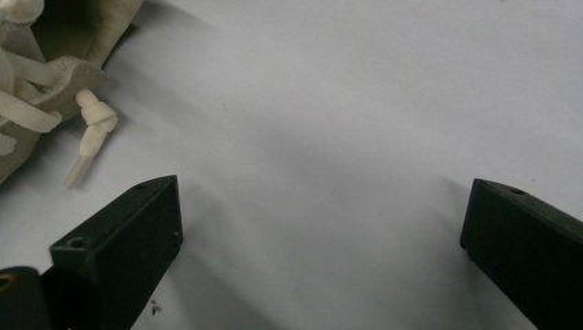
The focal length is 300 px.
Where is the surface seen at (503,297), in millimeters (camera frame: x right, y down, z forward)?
(57, 36, 80)

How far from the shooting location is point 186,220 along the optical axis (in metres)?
0.091

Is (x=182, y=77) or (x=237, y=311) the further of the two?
(x=182, y=77)

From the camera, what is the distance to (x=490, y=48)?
0.137 m

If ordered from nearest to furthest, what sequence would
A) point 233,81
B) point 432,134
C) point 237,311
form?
point 237,311
point 432,134
point 233,81

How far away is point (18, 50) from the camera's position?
0.090m

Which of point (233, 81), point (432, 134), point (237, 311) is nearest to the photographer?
point (237, 311)

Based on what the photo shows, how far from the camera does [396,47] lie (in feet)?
0.451

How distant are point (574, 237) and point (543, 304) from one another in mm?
16

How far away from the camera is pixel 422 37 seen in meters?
0.140

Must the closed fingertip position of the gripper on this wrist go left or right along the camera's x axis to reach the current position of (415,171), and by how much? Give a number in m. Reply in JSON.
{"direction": "right", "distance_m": 0.032}

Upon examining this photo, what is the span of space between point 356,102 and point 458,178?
4.9 centimetres

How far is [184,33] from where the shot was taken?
14.3cm

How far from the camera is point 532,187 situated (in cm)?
9.5

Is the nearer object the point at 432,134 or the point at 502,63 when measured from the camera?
the point at 432,134

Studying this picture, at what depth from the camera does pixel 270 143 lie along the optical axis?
107 mm

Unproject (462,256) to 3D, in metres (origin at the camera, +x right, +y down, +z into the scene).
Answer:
(0.049, 0.026, 0.085)

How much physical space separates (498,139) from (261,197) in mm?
83

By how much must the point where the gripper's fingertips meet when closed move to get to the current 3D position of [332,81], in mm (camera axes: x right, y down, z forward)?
(9, -42, 17)

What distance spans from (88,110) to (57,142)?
0.89 inches

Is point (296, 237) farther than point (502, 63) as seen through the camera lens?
No

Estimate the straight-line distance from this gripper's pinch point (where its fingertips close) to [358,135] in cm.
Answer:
2.5

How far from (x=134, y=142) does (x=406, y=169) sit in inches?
3.88

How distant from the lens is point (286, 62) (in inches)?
5.26

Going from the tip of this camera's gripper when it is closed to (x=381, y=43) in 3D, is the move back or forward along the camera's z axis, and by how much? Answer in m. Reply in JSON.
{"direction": "forward", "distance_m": 0.026}

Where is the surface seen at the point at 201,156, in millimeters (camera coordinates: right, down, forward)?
(-30, -3, 101)

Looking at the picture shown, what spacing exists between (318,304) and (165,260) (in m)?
0.042
